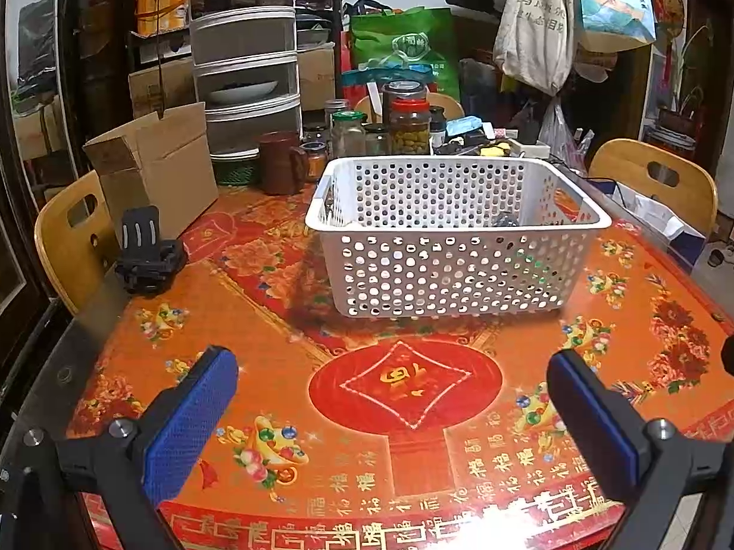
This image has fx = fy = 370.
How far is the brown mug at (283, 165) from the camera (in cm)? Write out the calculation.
Actual span ≈ 12.1 cm
Edge pixels: (281, 131), (286, 194)
Span in the image = √((286 − 281)² + (194 − 131)²) = 63 px
Depth = focal length × actual span / span in the image = 370 × 12.1 / 63 = 71.1 cm
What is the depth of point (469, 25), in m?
1.31
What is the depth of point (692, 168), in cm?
64.9
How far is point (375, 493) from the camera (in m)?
0.23
